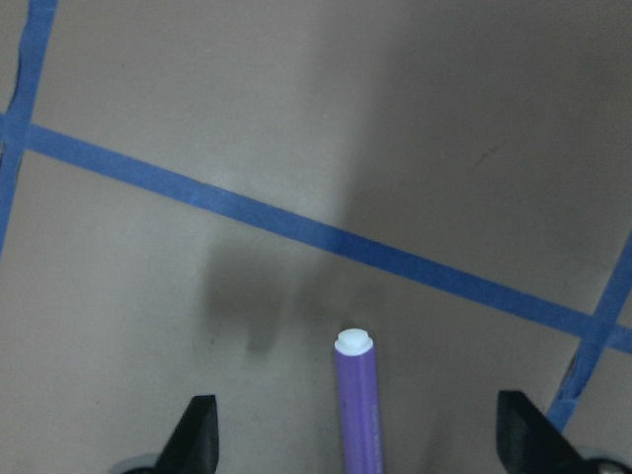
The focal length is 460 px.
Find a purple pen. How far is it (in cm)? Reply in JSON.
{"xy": [356, 369], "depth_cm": 17.7}
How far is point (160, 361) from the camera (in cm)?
19.0
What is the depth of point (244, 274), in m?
0.182
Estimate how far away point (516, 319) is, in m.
0.185
